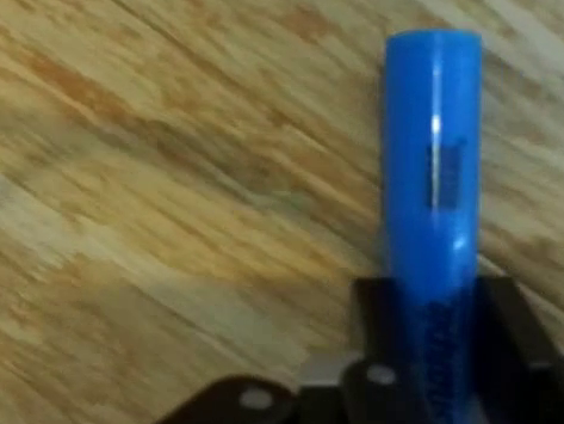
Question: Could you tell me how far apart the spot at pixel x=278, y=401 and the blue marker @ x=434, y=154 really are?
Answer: 6.0 centimetres

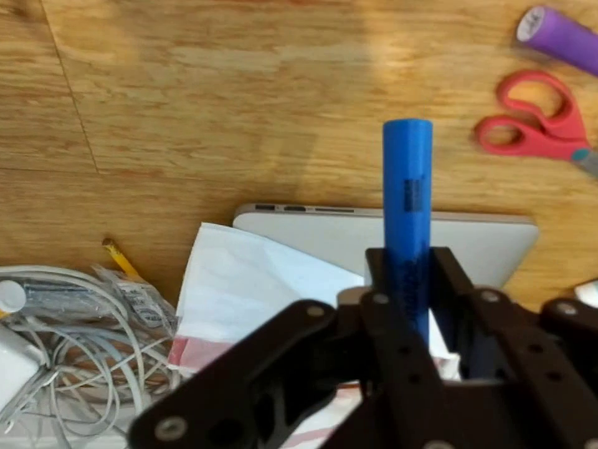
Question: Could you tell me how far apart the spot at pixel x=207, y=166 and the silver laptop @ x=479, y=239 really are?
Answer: 19.4 centimetres

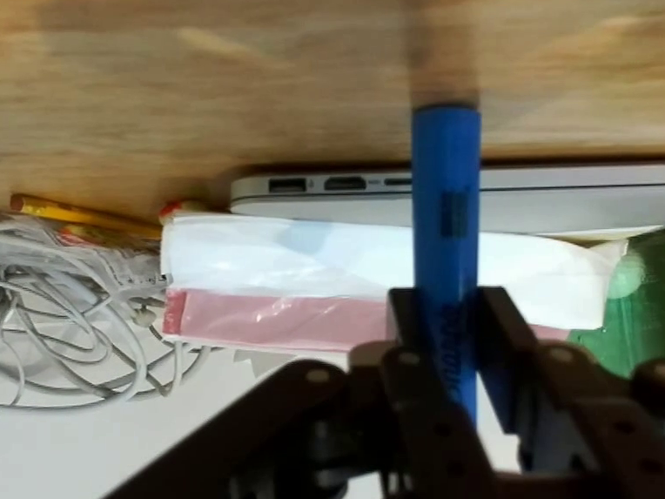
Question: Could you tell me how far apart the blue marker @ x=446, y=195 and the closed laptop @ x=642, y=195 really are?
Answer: 11.5 centimetres

